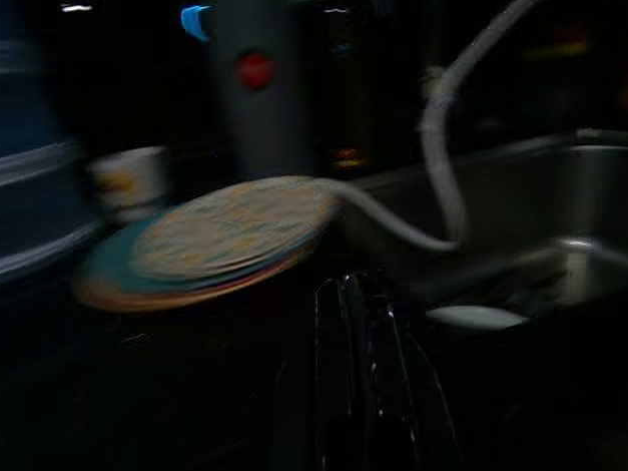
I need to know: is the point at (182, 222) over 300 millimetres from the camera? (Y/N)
Y.
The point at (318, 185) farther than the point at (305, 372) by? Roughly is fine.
338 millimetres.
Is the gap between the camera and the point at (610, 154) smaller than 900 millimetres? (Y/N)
Y.
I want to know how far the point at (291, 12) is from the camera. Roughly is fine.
457 millimetres.
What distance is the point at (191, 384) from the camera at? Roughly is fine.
226 millimetres.
